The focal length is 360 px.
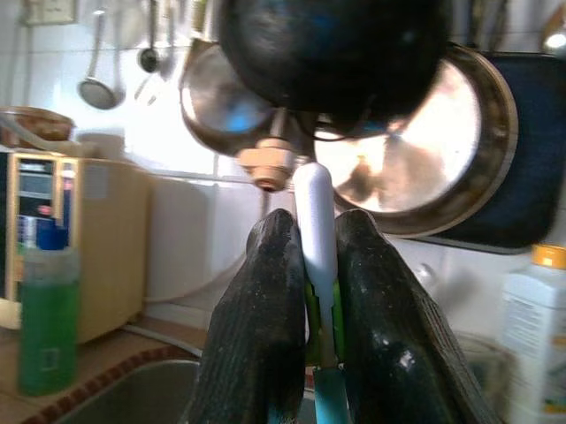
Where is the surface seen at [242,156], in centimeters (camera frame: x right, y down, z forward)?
(-4.3, -5.5, 39.6)

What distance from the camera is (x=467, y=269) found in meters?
0.506

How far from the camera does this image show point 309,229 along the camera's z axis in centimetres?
7.6

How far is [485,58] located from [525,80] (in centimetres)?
5.4

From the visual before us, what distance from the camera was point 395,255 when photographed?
73 millimetres

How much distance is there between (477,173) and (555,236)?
0.526 ft

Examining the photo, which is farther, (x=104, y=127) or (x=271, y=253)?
(x=104, y=127)

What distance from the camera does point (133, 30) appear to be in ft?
2.153

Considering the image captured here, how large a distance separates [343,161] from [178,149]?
1.025ft

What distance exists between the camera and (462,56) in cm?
43.4

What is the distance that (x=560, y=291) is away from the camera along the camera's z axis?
393 mm

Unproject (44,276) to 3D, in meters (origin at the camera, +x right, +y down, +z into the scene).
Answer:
(-0.274, 0.081, 0.412)

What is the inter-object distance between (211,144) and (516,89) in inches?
15.64

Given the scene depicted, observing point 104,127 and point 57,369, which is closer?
point 57,369

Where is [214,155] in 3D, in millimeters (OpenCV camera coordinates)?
(-118, -88, 625)

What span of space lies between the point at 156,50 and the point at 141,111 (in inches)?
4.41

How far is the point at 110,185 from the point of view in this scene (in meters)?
0.532

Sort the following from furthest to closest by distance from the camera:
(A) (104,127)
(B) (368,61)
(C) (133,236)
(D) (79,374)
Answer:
1. (A) (104,127)
2. (C) (133,236)
3. (D) (79,374)
4. (B) (368,61)

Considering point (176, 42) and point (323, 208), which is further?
point (176, 42)

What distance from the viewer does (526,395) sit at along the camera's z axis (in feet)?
1.344

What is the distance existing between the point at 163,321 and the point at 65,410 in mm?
244

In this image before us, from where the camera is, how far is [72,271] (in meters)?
0.431

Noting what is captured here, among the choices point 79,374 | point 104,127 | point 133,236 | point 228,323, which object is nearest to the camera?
point 228,323
